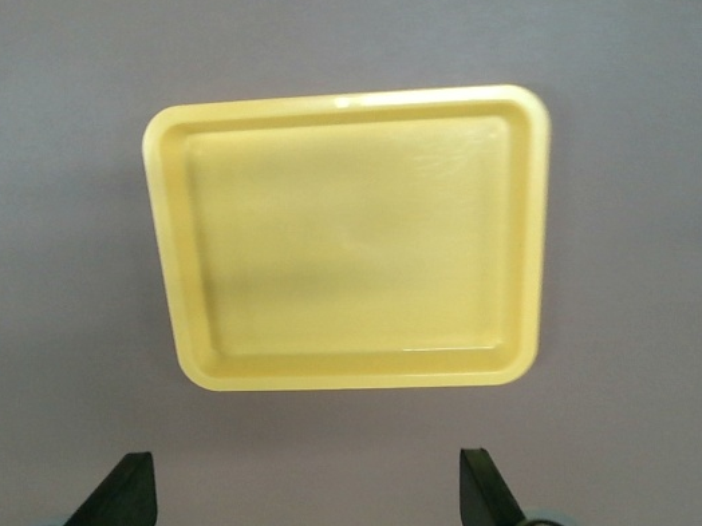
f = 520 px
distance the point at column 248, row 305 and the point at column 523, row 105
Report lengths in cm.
30.0

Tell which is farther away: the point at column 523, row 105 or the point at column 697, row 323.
point at column 697, row 323

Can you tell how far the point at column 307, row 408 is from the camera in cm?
52.6

